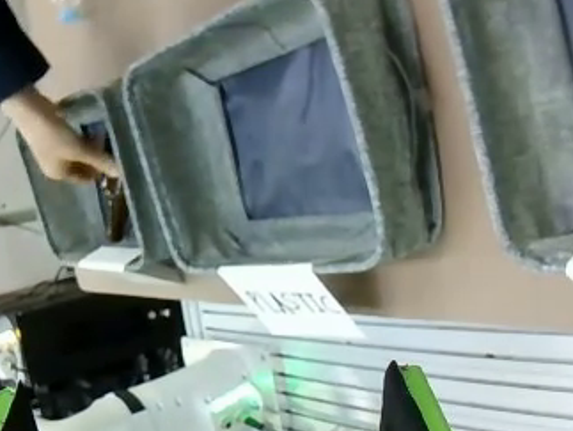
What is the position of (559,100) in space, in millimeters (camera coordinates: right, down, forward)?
(186, -77, 407)

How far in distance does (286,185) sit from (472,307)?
226 mm

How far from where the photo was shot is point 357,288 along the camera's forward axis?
0.60 metres

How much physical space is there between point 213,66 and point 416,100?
0.25 m

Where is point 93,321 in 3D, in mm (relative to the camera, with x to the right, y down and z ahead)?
(-594, 330, 1919)

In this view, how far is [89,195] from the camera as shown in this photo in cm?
93.8

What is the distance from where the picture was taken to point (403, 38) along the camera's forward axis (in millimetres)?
497

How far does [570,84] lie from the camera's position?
1.328 feet

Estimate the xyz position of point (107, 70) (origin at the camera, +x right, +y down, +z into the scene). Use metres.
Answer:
(-0.250, -0.209, 0.879)

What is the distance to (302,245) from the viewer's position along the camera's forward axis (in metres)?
0.62

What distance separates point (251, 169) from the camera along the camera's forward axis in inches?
26.58

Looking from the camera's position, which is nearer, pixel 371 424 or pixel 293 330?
pixel 293 330

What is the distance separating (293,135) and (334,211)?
0.276 ft

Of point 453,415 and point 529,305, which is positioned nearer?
point 529,305

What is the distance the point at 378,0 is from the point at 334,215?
0.673 feet

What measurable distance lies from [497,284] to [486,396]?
0.798ft

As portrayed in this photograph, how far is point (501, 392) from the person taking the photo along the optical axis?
664 millimetres

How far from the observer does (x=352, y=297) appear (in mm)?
611

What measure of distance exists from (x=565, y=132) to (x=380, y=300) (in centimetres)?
24.4

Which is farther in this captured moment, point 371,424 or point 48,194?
point 48,194

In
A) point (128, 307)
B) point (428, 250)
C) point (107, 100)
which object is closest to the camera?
point (428, 250)

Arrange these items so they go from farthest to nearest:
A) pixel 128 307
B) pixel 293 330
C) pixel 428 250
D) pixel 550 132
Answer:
pixel 128 307, pixel 293 330, pixel 428 250, pixel 550 132

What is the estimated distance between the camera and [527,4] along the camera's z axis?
398 mm
